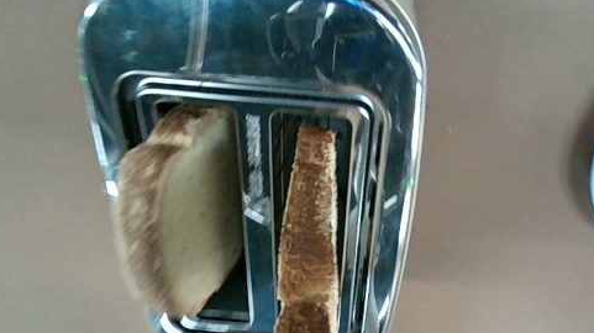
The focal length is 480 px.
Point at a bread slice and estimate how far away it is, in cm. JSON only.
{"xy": [180, 195], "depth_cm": 20.8}
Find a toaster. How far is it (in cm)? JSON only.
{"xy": [282, 31], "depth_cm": 18.5}
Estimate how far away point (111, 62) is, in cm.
19.8
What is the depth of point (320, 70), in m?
0.193
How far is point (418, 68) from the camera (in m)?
0.193
